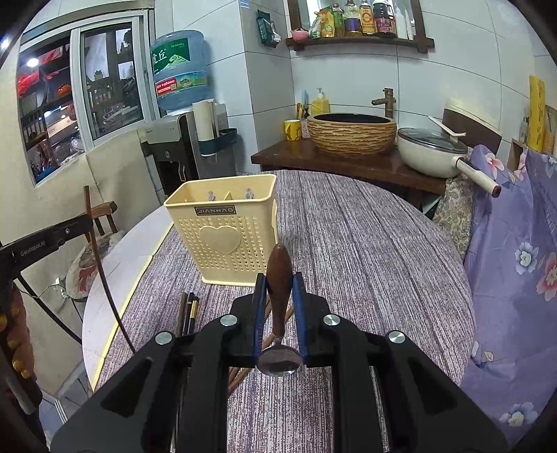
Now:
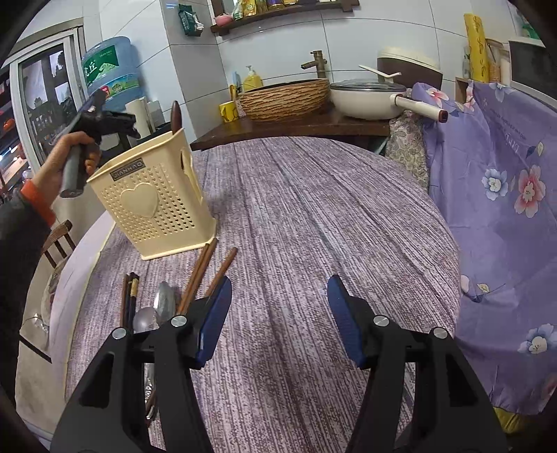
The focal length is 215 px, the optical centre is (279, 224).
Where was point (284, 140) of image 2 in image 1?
[349, 182]
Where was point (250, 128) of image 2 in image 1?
[312, 153]
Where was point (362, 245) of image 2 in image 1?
[405, 318]
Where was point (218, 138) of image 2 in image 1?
[281, 158]
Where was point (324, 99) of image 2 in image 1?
[390, 142]
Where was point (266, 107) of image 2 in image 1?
[334, 140]
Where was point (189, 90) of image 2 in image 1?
[258, 101]
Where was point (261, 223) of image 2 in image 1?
[325, 276]
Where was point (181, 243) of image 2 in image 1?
[248, 279]
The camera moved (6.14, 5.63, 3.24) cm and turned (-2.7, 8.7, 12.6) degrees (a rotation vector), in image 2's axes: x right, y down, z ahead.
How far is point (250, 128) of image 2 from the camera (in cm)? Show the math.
Match in image 1: (312, 153)
Lens distortion: too large to triangulate
Estimated depth ~ 77.1 cm
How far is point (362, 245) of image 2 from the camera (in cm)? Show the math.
Match in image 1: (405, 318)
Lens distortion: too large to triangulate
Estimated depth ~ 23.8 cm
